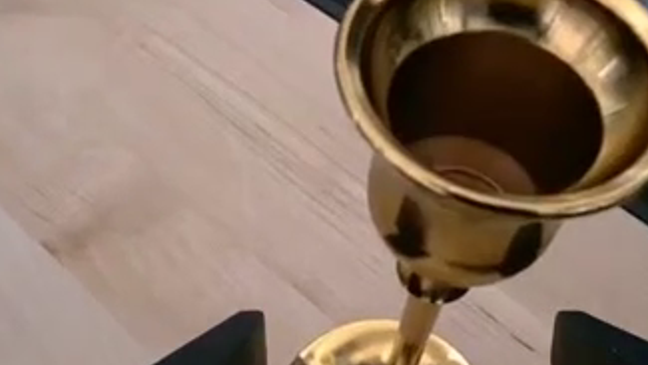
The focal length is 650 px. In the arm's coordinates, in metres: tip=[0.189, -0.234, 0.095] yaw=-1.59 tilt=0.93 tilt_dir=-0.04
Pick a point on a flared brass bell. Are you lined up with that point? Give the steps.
Flared brass bell: at (513, 84)
Going straight down, the gripper lands at: (416, 346)
Offset right in the picture ≈ 0.008 m
Offset up in the picture ≈ 0.011 m
Picture right, in the arm's axes = (cos(yaw), sin(yaw)) = (cos(-1.59), sin(-1.59)) = (-0.019, -1.000)
Picture up, in the arm's axes = (-sin(yaw), cos(yaw)) = (1.000, -0.019)
Move = offset right × picture right + offset up × picture up = 0.008 × (-0.019, -1.000) + 0.011 × (1.000, -0.019) = (0.011, -0.008) m
New position = tip + move = (0.189, -0.234) + (0.011, -0.008) = (0.200, -0.242) m
Distance to move = √(0.011² + (-0.008)²) = 0.014 m
Lined up (within 0.02 m)? 0.014 < 0.02, so yes
